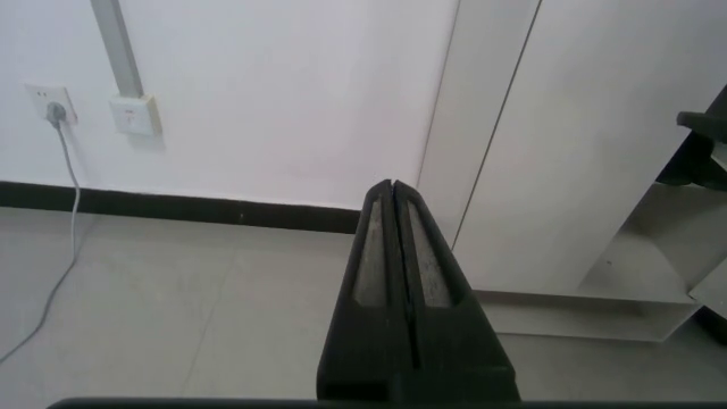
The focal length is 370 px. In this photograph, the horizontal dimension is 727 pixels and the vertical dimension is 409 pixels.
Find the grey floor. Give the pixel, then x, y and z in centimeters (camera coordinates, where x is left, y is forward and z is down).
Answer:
[170,297], at (40.0, 76.5, 18.5)

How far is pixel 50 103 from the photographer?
2.412 ft

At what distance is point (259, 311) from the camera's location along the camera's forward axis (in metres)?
0.767

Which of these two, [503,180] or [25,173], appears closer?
[503,180]

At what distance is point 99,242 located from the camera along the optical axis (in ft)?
2.746

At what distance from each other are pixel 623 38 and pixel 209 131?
730 millimetres

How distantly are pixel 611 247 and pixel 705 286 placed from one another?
17.2cm

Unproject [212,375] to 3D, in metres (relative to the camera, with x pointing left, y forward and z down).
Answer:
(0.271, 0.663, 0.303)

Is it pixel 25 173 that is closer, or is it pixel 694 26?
pixel 694 26

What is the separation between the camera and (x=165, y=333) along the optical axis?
2.325ft

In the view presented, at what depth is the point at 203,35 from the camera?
67.8cm

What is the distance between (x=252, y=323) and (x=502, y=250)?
506mm

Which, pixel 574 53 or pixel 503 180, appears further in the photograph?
pixel 503 180

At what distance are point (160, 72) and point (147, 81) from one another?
0.118 ft

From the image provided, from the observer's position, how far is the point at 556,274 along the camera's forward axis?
0.682 metres

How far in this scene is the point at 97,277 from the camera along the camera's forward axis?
776 millimetres

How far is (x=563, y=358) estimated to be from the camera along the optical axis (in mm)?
792

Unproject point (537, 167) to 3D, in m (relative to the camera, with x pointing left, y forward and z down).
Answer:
(-0.255, 0.529, -0.060)
